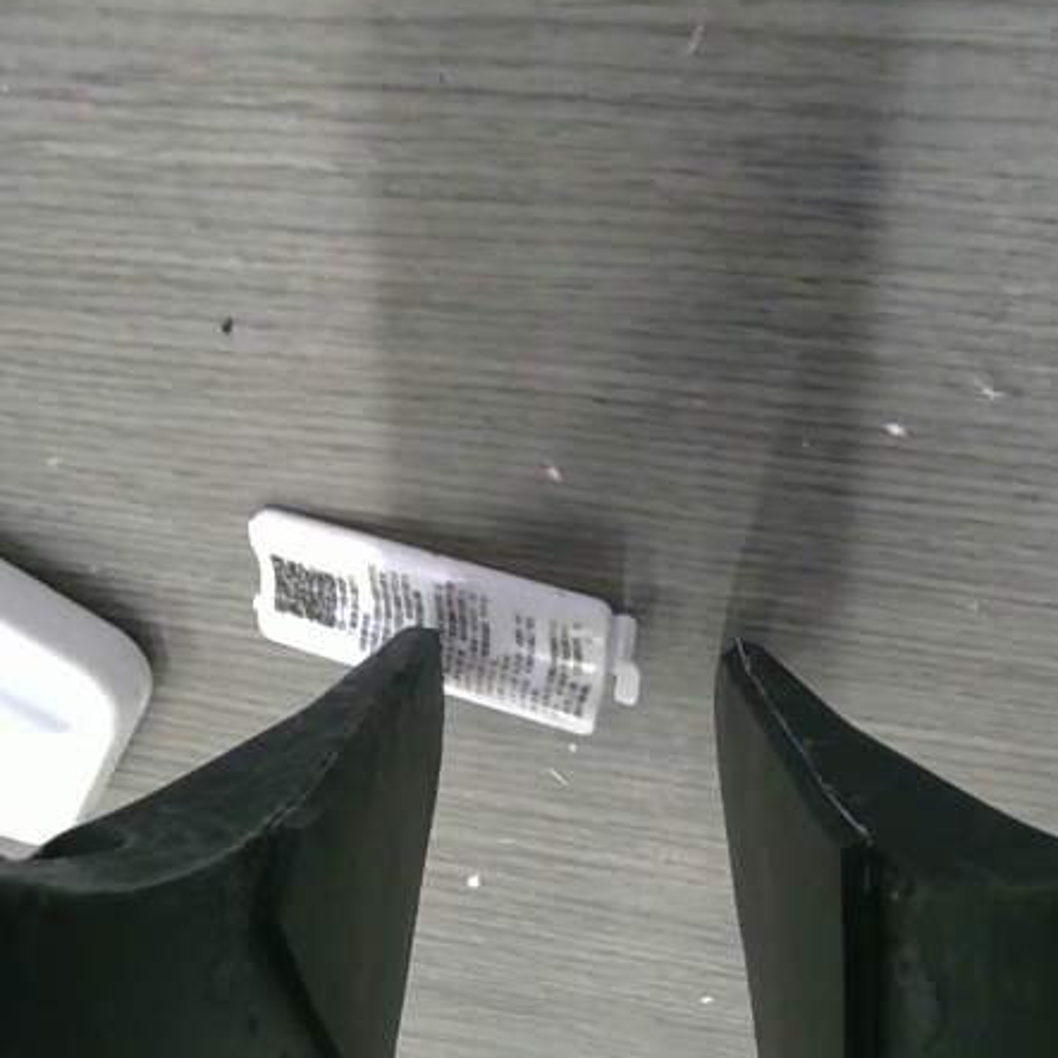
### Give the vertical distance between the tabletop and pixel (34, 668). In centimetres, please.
1.7 centimetres.

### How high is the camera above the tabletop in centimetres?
12.2 centimetres.

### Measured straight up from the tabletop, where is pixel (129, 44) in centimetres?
0.0 centimetres.

